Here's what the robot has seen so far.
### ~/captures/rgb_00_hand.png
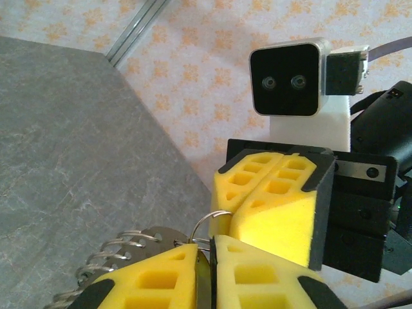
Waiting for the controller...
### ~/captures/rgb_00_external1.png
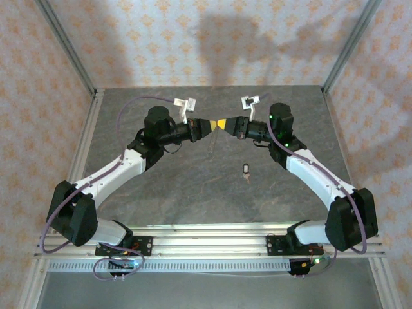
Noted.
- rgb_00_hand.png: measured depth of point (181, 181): 645 mm
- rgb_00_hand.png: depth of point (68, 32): 588 mm
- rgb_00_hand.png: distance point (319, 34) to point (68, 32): 584 mm
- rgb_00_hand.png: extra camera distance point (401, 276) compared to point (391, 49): 460 mm
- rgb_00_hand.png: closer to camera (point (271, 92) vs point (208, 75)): point (271, 92)
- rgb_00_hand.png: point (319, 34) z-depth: 574 mm
